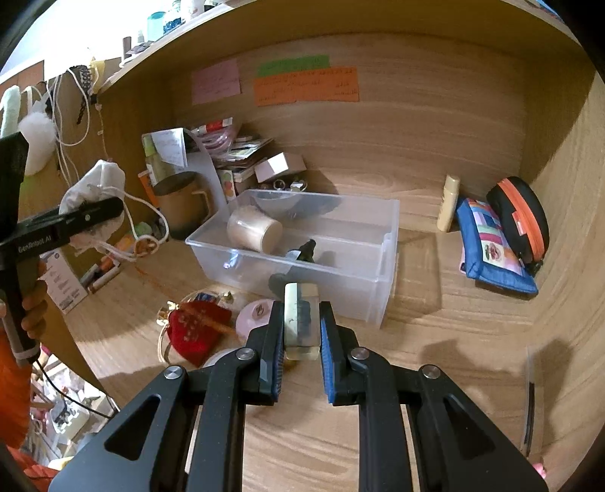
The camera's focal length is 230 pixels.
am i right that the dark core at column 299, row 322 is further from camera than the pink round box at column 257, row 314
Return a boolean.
false
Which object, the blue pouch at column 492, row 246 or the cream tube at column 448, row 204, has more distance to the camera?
the cream tube
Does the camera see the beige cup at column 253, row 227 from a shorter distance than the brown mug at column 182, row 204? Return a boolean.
true
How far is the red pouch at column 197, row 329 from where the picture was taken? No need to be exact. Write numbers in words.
nine inches
